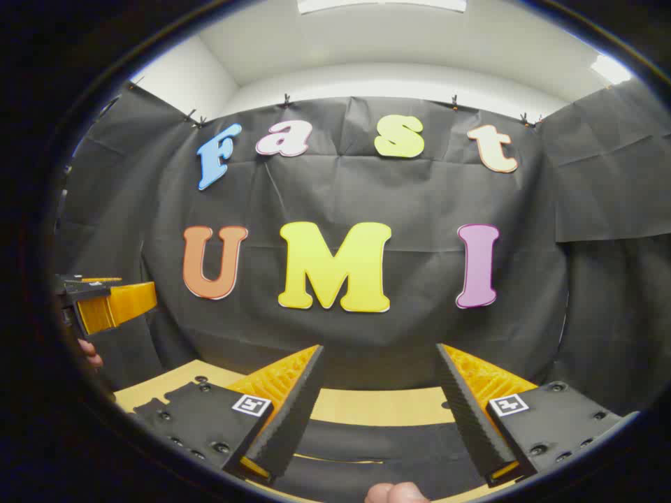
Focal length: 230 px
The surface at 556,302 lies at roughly 54.8 centimeters from the camera.
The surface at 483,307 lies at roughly 61.8 centimeters from the camera.
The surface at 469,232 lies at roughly 66.1 centimeters from the camera.
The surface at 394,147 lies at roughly 76.3 centimeters from the camera.
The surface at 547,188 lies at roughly 62.8 centimeters from the camera.
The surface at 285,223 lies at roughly 75.4 centimeters from the camera.
